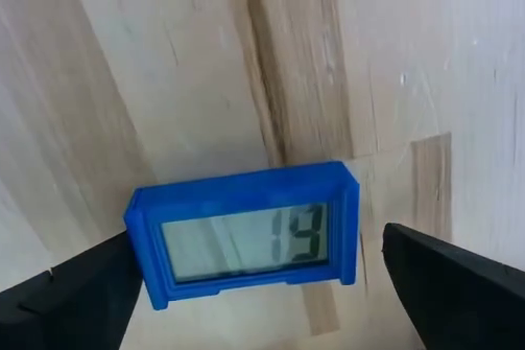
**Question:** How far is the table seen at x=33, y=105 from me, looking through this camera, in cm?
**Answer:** 9.5 centimetres

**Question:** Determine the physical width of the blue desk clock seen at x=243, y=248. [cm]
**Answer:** 3.6 centimetres

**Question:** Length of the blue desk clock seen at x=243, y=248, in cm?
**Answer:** 6.3 centimetres

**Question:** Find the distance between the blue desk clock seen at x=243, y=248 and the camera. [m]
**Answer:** 0.104 metres

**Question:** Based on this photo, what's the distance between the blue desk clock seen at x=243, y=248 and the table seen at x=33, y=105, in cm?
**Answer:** 7.3 centimetres

